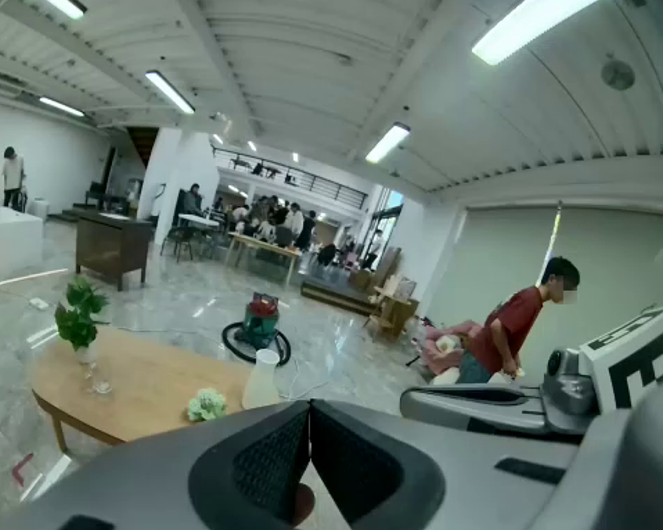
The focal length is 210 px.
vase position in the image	(263, 381)
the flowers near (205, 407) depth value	0.49 meters
